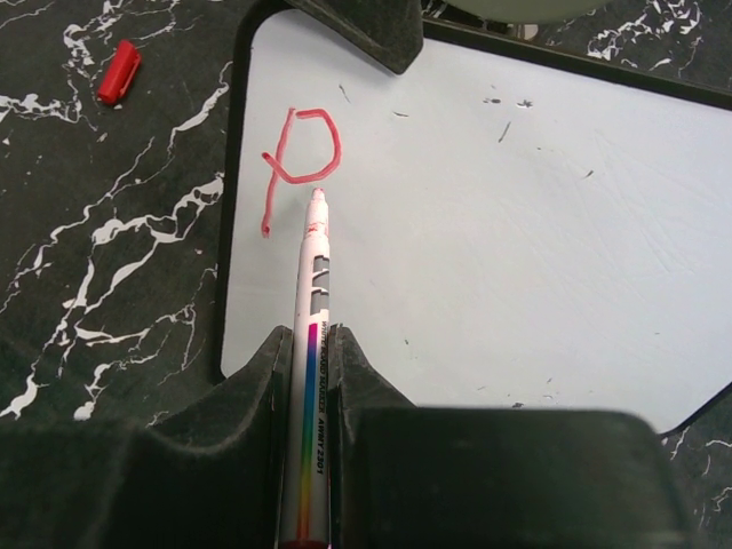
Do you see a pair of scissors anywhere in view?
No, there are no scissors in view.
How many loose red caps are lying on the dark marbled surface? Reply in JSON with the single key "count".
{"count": 1}
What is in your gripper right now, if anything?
I'm holding a marker with a white barrel.
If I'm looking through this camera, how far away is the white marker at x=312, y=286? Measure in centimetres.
As far as I can tell, the white marker at x=312, y=286 is 14.6 cm from the camera.
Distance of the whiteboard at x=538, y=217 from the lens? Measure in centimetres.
The whiteboard at x=538, y=217 is at a depth of 21.5 cm.
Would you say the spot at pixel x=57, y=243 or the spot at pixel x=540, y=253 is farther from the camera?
Of the spot at pixel x=57, y=243 and the spot at pixel x=540, y=253, the one sitting further away is the spot at pixel x=57, y=243.
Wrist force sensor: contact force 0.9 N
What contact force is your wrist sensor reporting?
My wrist sensor reports a contact force of 0.9 N.
